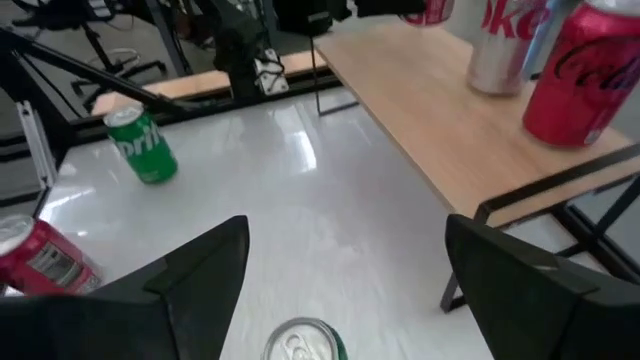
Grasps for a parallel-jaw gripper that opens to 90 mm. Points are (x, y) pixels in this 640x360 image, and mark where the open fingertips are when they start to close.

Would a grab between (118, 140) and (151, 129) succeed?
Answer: No

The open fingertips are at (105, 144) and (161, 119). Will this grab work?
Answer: Yes

